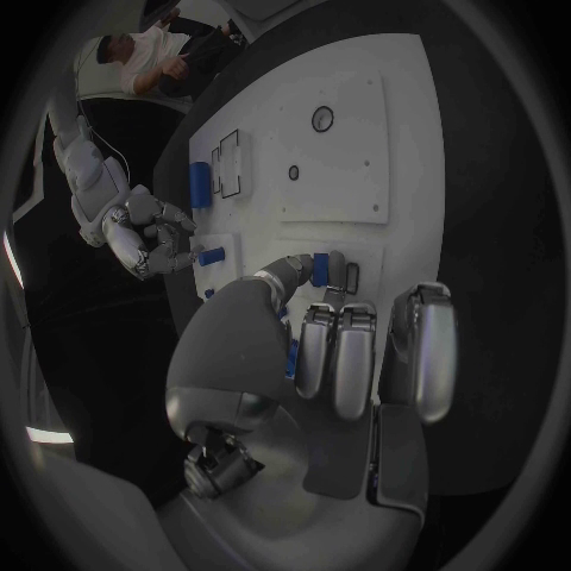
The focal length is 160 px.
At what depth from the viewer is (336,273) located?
0.13m

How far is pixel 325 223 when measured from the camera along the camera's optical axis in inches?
5.92

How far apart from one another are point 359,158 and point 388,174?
0.03 m

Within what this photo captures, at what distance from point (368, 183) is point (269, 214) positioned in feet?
0.37

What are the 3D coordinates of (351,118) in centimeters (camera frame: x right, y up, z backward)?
(5.4, 11.6, -10.5)

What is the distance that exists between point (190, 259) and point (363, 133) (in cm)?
26.6

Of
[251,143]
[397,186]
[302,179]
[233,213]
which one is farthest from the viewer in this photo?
[233,213]

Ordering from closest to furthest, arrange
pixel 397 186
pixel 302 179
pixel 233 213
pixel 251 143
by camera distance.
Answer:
pixel 397 186 → pixel 302 179 → pixel 251 143 → pixel 233 213

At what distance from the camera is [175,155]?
0.31 m

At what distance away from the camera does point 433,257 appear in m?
0.10

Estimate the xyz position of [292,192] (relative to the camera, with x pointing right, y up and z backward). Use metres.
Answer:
(0.003, 0.076, -0.154)

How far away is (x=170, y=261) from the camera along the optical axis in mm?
205

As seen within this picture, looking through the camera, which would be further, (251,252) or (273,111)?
(251,252)

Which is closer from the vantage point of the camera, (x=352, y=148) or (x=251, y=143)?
(x=352, y=148)

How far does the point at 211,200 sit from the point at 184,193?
139 mm

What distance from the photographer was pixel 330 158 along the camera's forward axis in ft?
0.41

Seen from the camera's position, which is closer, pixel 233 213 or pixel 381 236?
pixel 381 236

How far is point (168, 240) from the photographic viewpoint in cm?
20.5

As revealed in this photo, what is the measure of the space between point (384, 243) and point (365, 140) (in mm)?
72

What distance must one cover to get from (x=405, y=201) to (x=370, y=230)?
0.04 metres

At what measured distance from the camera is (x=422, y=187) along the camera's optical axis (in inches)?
3.72

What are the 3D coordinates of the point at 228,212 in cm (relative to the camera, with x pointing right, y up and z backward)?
(-8.9, 8.9, -22.4)

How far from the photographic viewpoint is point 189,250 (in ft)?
1.11
